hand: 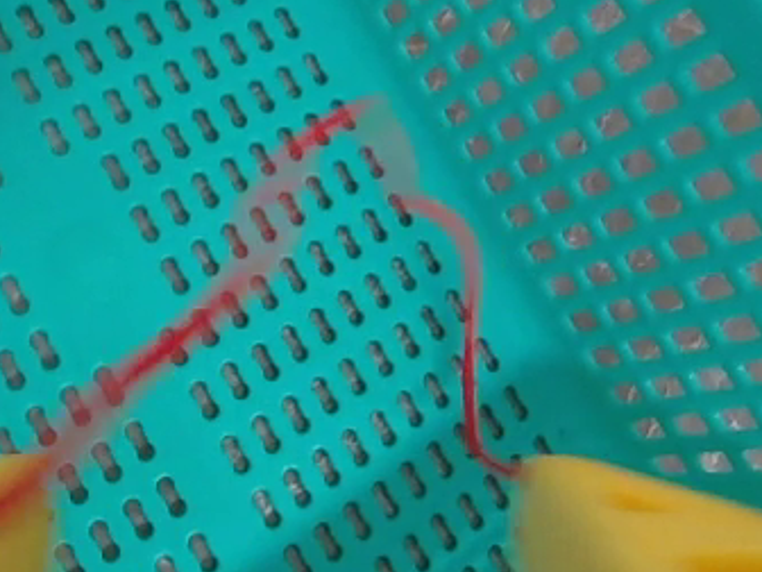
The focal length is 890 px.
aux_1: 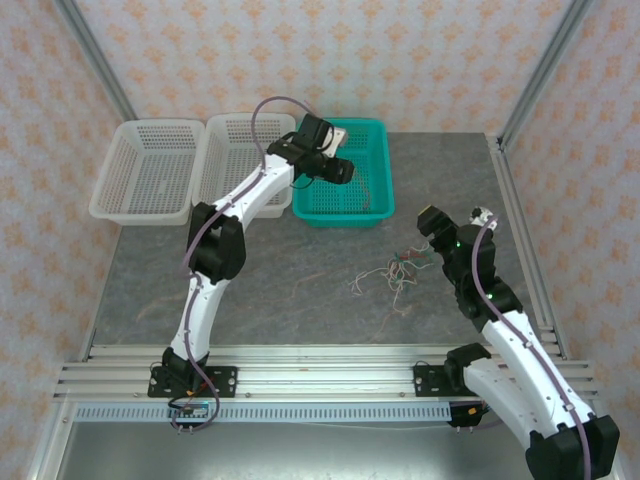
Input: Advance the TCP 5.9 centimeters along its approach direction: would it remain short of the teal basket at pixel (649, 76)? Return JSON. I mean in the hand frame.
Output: {"value": true}
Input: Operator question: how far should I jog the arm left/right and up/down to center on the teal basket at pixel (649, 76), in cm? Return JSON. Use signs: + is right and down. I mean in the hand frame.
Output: {"right_cm": 7.7, "down_cm": -0.7}
